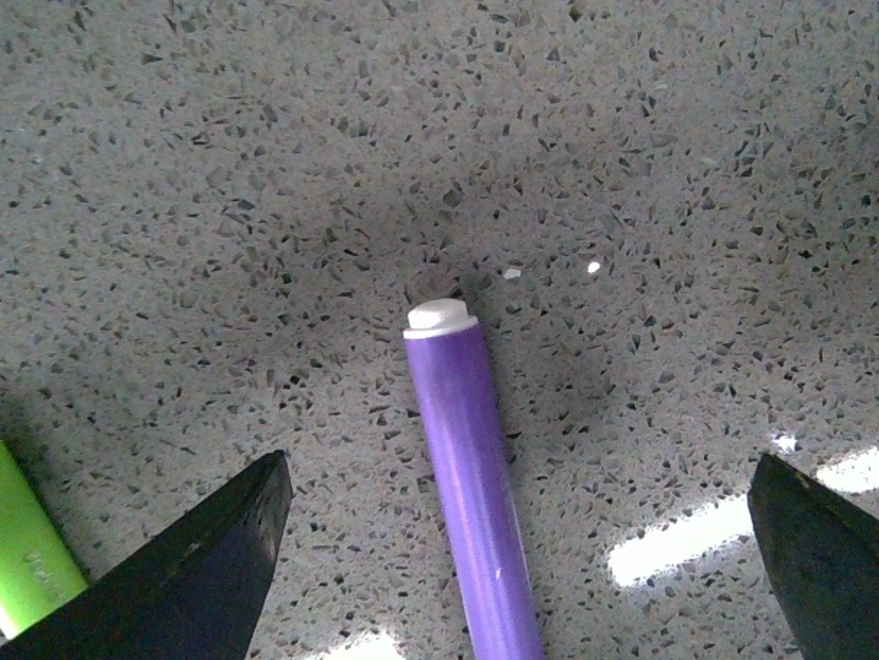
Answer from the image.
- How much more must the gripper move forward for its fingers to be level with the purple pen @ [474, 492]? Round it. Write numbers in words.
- one centimetre
